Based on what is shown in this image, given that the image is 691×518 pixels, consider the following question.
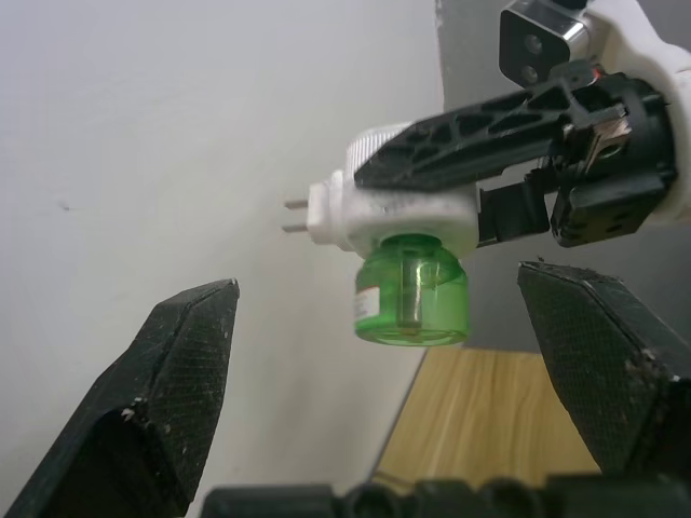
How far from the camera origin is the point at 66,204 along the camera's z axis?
180 millimetres

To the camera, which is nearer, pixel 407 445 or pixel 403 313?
pixel 403 313

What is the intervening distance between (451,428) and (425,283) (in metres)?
0.32

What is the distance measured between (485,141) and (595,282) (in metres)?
0.07

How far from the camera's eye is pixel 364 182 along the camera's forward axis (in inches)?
5.72

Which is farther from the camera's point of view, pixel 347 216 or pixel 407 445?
pixel 407 445

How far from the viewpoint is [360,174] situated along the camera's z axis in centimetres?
14.6

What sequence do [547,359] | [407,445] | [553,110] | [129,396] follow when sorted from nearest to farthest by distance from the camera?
1. [129,396]
2. [547,359]
3. [553,110]
4. [407,445]

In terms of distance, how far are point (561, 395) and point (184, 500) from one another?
0.07 meters

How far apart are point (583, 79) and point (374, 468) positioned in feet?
1.35

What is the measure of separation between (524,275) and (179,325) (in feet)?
0.26

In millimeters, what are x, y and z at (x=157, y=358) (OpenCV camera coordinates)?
(-30, 15, 66)

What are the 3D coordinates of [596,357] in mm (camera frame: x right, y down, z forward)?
(43, 17, 72)

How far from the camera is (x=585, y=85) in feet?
0.44

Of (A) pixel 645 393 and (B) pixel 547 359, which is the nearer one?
(A) pixel 645 393

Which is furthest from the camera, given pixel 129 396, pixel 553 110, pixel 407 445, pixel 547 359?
pixel 407 445

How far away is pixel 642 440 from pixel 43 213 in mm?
205

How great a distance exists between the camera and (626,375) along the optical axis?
0.07 metres

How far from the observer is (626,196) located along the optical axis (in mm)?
138

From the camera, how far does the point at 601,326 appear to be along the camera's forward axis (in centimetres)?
7.1

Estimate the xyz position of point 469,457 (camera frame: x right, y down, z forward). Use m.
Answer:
(0.110, 0.178, 0.383)

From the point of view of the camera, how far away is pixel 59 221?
0.581 ft

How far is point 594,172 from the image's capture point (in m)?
0.14
